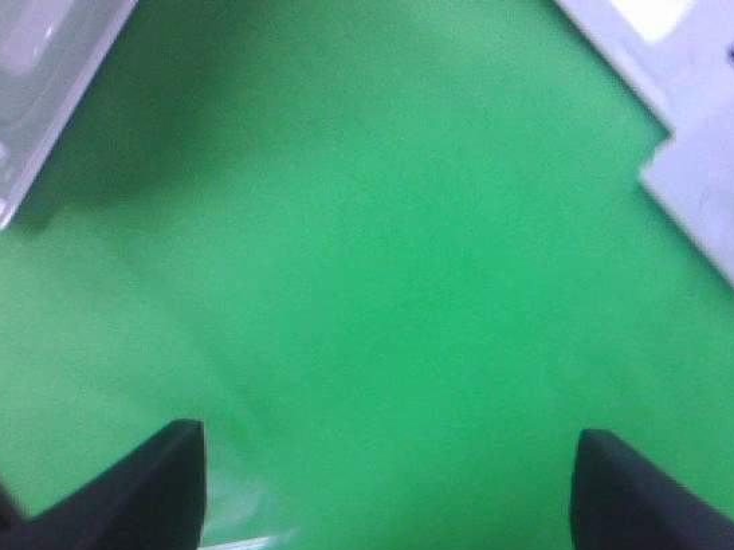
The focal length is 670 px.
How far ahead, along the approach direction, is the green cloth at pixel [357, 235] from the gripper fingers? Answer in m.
0.204 m
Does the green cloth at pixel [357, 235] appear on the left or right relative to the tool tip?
left
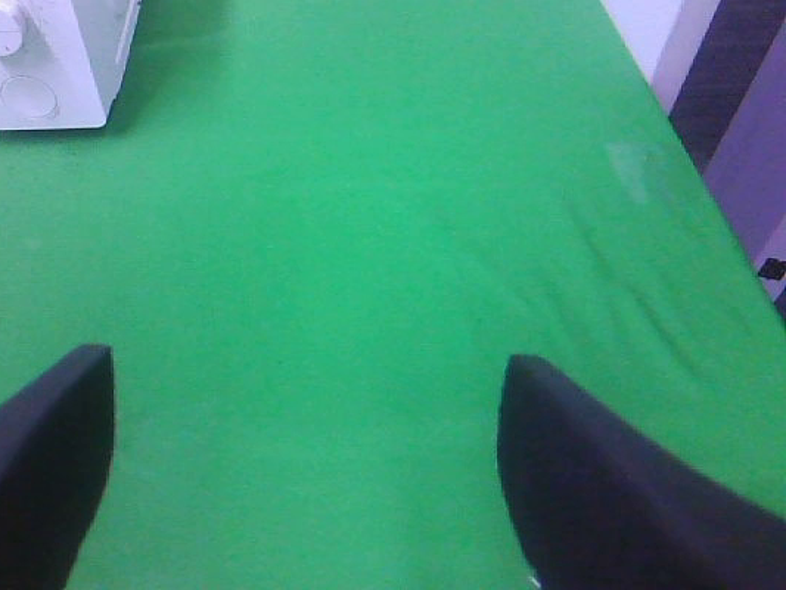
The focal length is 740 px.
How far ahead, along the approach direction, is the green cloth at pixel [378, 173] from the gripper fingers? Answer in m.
0.370 m
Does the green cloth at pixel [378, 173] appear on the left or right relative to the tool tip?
right
